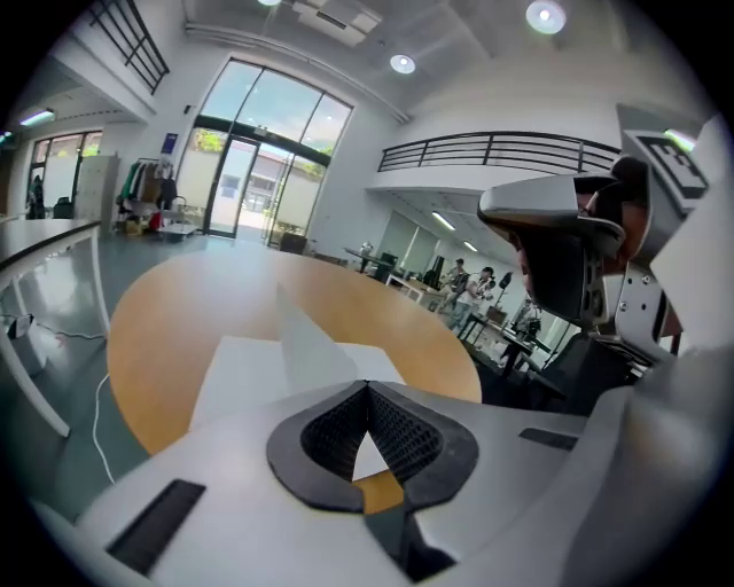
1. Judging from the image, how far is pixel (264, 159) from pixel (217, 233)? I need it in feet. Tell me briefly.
They're about 6.2 ft apart.
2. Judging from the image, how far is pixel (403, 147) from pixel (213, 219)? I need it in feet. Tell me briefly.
They're about 14.8 ft apart.
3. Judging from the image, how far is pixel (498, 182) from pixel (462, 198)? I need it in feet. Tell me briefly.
They're about 4.1 ft apart.
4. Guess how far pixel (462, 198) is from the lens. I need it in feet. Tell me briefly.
It's roughly 9.6 ft from the lens.
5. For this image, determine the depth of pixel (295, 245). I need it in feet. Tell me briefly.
I'd estimate 12.2 ft.
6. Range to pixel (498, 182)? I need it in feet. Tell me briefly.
Pixel (498, 182) sits about 5.7 ft away.
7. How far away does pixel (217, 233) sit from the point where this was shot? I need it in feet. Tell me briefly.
9.8 ft, roughly.
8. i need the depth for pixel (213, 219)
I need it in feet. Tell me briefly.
The camera is 9.3 ft from pixel (213, 219).
